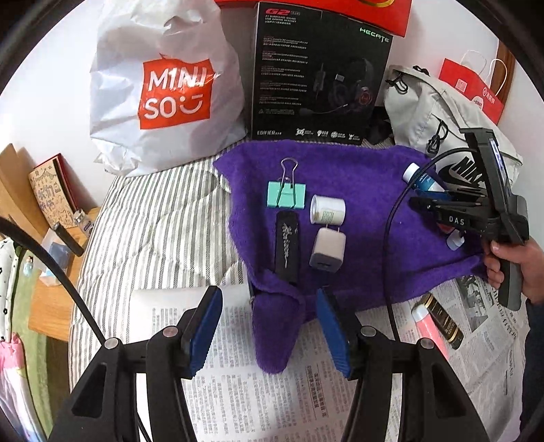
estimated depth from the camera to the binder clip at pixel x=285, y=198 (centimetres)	23.0
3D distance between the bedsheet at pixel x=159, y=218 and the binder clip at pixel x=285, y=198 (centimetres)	14.7
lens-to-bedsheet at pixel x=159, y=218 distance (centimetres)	22.1
